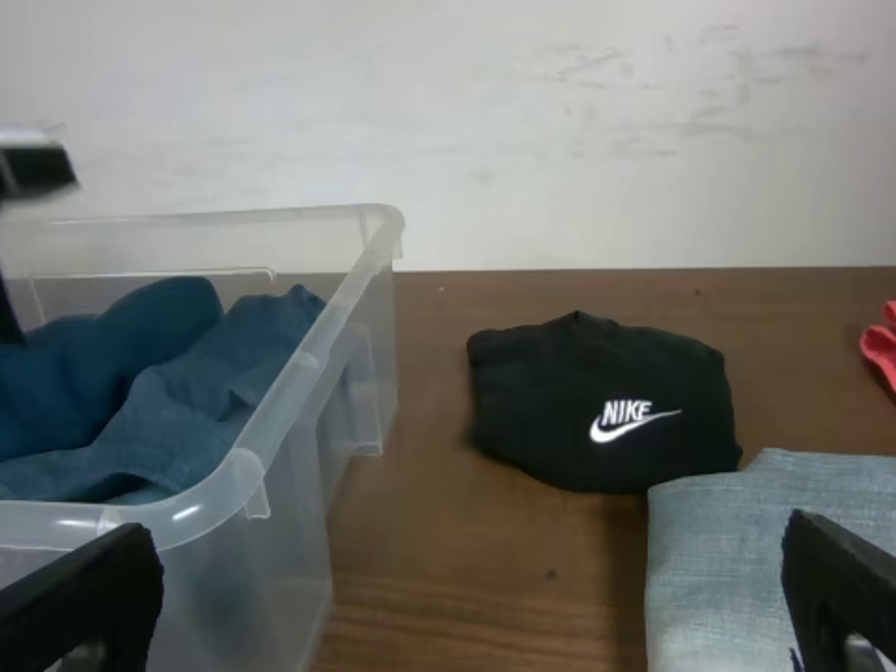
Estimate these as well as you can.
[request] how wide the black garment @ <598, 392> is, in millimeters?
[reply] 153 mm
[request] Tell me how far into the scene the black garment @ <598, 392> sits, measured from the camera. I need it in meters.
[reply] 0.366 m
